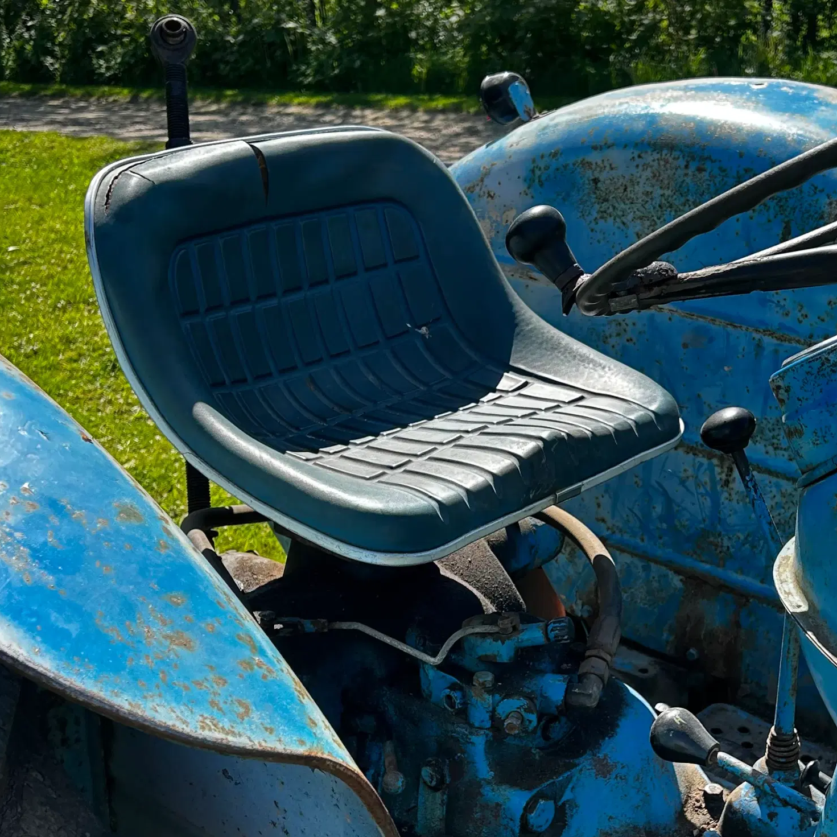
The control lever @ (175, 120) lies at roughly 6 ft from the camera.
